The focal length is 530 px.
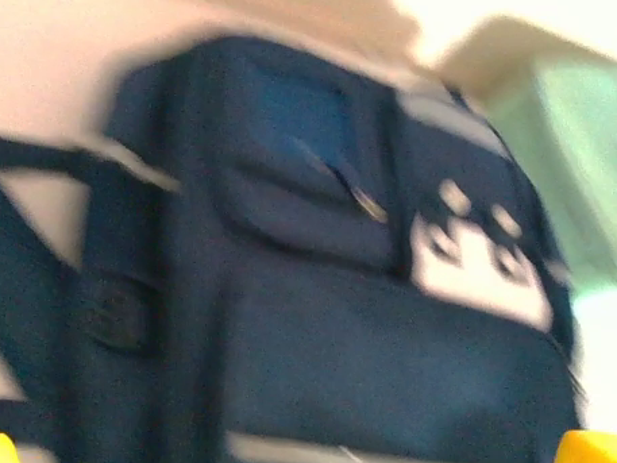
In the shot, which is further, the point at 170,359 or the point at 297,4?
the point at 297,4

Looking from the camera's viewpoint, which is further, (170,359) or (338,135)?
(338,135)

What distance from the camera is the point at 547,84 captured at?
530mm

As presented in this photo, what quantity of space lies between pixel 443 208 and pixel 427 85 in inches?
10.91

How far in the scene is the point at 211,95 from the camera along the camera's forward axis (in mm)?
327

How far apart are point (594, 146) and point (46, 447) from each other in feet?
1.729

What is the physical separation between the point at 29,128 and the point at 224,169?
0.142m

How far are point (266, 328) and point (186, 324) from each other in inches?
1.58

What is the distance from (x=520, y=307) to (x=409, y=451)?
0.150 meters

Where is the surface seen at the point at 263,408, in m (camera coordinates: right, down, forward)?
(-0.020, 0.081, 0.238)

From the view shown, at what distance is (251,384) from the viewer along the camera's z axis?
0.241 meters

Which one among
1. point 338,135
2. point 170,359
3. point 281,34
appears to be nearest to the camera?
point 170,359

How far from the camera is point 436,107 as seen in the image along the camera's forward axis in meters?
0.431

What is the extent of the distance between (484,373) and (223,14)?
369mm

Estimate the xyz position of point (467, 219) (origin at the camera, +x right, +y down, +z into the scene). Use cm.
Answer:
(11.2, -0.8, 38.4)

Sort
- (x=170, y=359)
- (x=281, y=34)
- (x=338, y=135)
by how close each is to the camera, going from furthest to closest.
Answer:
1. (x=281, y=34)
2. (x=338, y=135)
3. (x=170, y=359)

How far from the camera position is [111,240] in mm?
282

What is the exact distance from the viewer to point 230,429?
0.229m

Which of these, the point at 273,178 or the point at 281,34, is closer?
the point at 273,178

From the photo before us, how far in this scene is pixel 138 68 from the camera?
1.131 feet

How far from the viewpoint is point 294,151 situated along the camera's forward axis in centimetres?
33.5

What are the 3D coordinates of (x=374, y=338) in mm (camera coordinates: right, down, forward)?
(35, 57, 283)

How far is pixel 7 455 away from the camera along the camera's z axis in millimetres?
86
